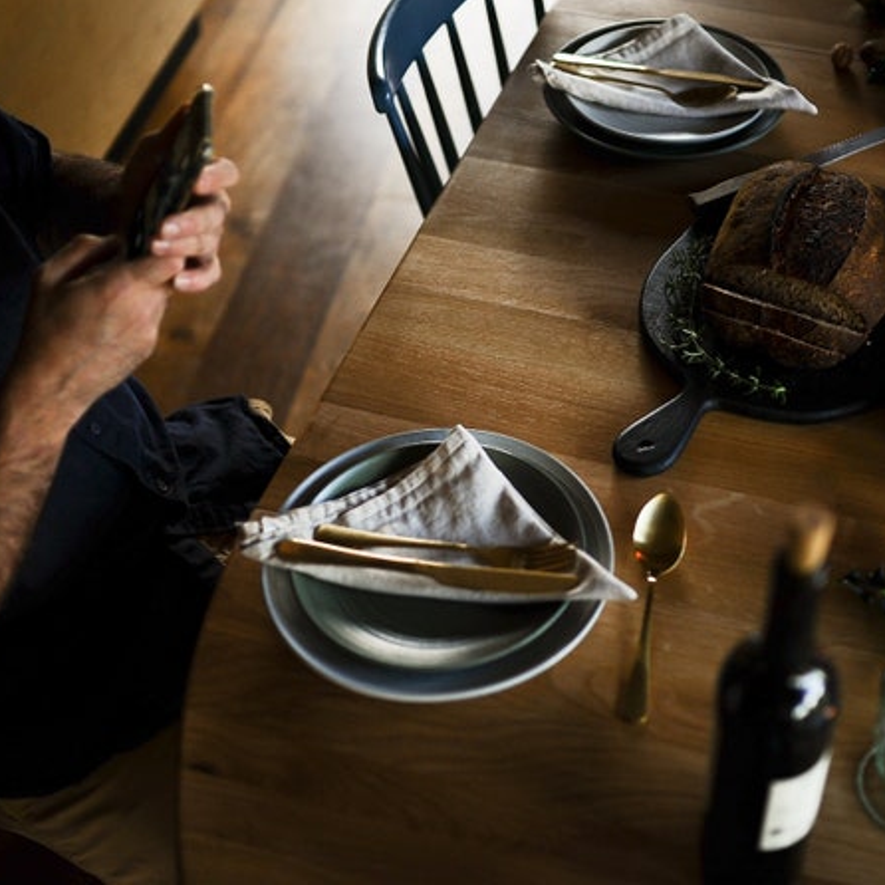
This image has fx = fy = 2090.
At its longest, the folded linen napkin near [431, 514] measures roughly 0.30 m.
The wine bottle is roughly 0.07 m across.
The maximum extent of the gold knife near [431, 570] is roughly 0.23 m.
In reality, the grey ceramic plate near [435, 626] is 0.25 m wide.
